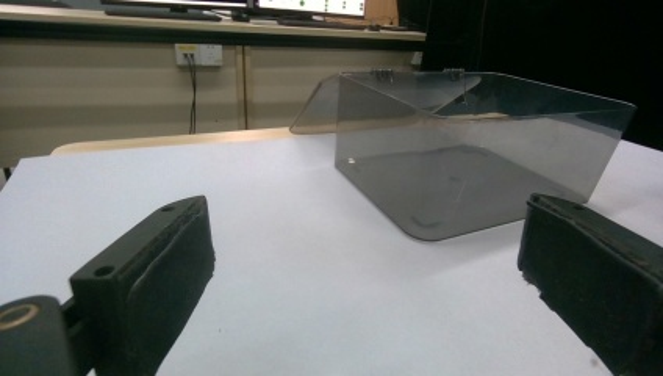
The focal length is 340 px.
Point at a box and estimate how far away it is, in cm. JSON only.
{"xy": [471, 166], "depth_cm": 24.2}
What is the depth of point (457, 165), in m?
0.236
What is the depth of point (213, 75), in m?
1.377
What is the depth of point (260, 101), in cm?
154.6
